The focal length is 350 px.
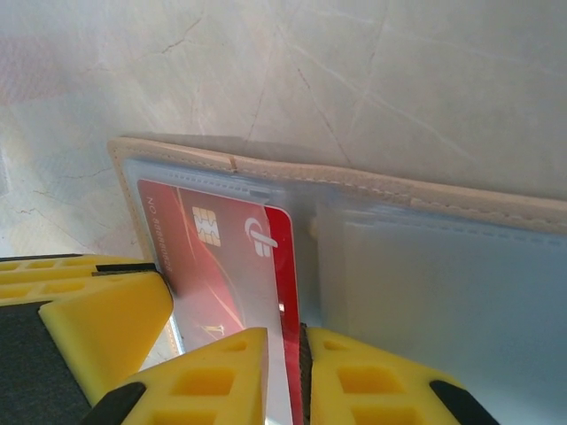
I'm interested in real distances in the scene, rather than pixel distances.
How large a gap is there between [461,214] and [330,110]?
32mm

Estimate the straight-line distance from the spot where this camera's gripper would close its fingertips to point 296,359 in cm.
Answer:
1.3

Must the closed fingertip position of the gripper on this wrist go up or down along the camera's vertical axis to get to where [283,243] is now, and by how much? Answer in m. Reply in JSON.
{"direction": "up", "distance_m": 0.028}

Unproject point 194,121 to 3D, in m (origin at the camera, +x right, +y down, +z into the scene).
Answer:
(-0.023, -0.025, 0.094)

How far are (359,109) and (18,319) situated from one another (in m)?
0.090

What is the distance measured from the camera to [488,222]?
0.207ft

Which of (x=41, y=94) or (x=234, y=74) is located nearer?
(x=234, y=74)

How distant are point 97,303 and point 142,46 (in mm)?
70

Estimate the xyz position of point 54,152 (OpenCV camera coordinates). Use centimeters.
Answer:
(-9.8, -2.7, 15.0)

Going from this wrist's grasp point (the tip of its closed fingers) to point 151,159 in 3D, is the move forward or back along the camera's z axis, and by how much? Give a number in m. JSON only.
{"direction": "forward", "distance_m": 0.019}

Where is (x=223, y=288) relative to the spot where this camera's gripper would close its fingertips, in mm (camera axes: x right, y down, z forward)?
(-19, -12, 16)

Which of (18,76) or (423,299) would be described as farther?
(18,76)

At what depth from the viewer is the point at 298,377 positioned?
4.18 inches

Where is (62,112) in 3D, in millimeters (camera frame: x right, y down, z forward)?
(-82, -38, 131)

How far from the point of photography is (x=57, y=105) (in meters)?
0.131

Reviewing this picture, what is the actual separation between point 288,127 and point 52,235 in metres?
0.182

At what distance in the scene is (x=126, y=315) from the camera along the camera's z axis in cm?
10.2

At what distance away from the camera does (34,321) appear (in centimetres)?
8.2

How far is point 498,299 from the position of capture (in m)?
0.068

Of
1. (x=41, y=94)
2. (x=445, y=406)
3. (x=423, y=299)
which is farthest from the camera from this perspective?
(x=41, y=94)

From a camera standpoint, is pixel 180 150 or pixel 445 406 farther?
pixel 180 150

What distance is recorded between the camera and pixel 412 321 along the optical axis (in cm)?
8.2

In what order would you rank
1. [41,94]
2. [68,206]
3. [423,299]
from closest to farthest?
[423,299], [41,94], [68,206]

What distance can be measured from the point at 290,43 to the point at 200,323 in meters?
0.098

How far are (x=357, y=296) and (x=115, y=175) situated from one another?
0.098 metres

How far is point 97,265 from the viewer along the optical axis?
12.1 cm

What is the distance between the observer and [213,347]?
0.077 m
